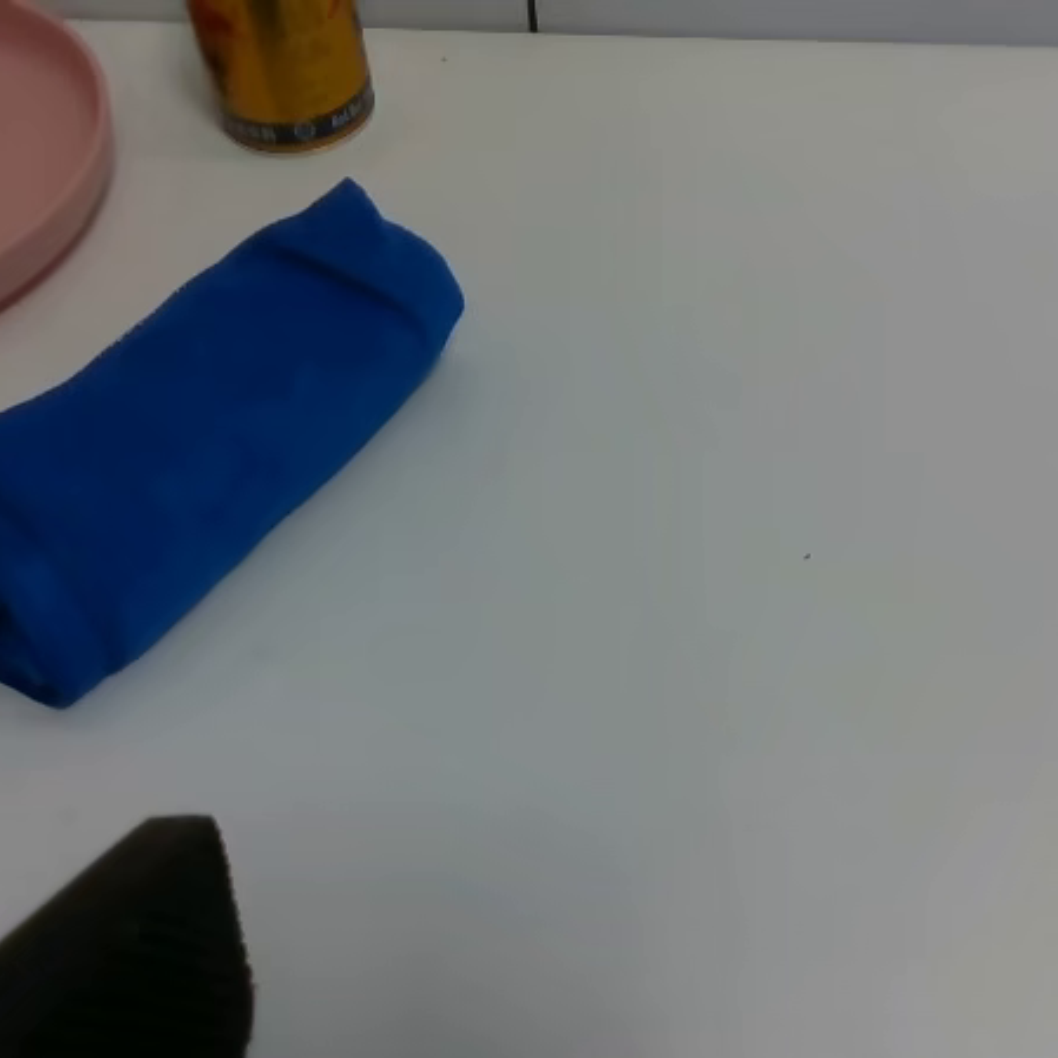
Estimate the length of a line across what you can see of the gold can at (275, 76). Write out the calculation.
Real size ≈ 6.2 cm
Edge pixels: (213, 76), (368, 76)
Apparent size = 368 - 213 = 155 px
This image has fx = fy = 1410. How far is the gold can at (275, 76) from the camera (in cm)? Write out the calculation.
Depth = focal length * real size / apparent size = 1410 * 6.2 / 155 = 56.4 cm
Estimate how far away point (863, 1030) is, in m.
0.359
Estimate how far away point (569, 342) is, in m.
0.517
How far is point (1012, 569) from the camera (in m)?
0.446
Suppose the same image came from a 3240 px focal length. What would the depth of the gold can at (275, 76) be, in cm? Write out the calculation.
Depth = focal length * real size / apparent size = 3240 * 6.2 / 155 = 129.6 cm
